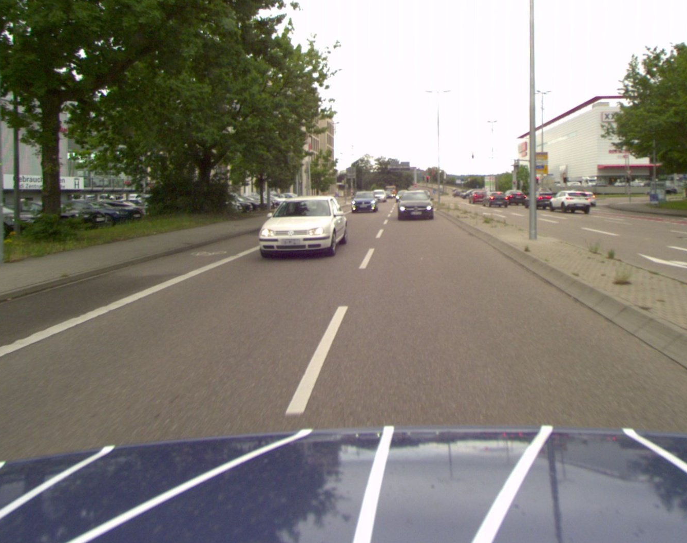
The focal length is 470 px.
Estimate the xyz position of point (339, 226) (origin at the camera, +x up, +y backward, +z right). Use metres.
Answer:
(1.20, -12.20, -0.03)

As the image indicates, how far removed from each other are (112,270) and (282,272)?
3565 mm

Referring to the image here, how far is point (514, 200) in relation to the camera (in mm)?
46370

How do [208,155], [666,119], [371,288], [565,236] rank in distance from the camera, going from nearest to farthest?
[371,288] < [565,236] < [208,155] < [666,119]

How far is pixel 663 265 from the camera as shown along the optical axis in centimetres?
948

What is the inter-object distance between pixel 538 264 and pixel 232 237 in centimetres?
1163

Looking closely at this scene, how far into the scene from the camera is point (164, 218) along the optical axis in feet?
81.2

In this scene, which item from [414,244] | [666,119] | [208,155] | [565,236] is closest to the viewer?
[414,244]

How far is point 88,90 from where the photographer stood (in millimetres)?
12792

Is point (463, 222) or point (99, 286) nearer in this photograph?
point (99, 286)

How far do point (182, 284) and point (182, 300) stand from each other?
4.34ft

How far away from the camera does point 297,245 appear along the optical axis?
10490 mm

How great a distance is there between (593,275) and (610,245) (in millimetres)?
6275

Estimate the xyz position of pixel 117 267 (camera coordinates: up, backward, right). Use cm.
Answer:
(18, -1101, -488)

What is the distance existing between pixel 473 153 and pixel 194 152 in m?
41.0

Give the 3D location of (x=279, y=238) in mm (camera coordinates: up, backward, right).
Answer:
(785, -10617, -1352)

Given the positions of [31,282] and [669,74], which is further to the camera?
[669,74]

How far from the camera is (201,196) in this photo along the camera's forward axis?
2501 cm

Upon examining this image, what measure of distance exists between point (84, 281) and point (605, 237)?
14801 millimetres

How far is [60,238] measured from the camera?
13.7 meters

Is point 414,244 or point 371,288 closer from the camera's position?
point 371,288

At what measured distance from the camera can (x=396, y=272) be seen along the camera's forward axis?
933 centimetres

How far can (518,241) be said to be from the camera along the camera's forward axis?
11.9 metres
